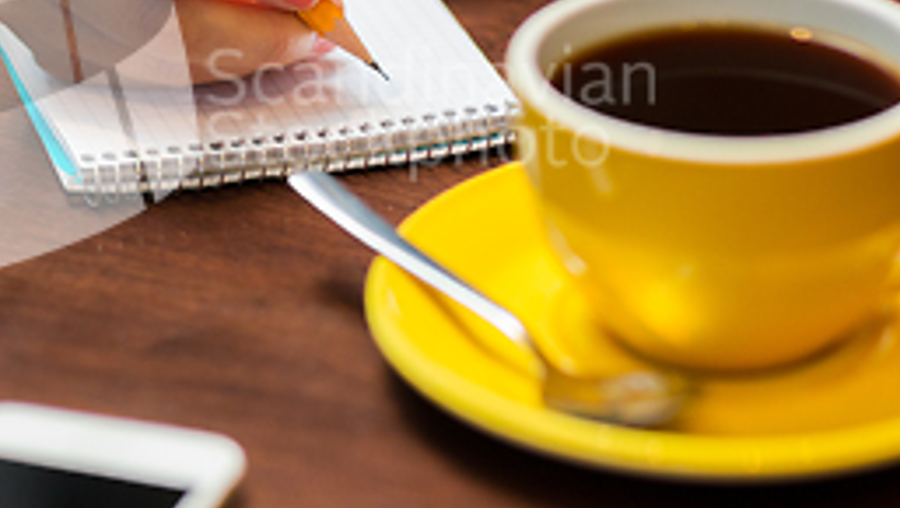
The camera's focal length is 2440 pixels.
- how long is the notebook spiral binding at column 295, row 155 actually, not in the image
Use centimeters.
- I'd say 10.0 cm.
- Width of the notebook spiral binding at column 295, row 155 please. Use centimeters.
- About 0.8 cm across.
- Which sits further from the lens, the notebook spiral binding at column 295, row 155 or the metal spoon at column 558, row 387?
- The more distant is the notebook spiral binding.
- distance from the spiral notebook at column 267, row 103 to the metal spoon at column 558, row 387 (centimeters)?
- My estimate is 12.3 cm.
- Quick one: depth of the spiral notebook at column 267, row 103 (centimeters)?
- Somewhere near 56.3 cm.
